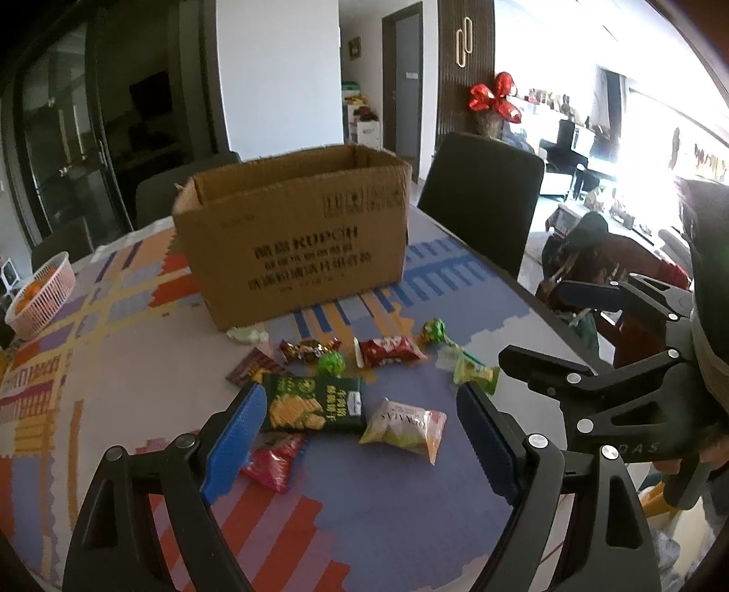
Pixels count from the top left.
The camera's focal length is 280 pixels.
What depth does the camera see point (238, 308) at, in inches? The depth of point (238, 308) is 10.9 inches.
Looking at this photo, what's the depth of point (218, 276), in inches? Point (218, 276) has a depth from the camera of 9.5 inches.
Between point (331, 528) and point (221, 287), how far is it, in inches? The segment joining point (221, 287) and point (331, 528) has a length of 9.2 inches.
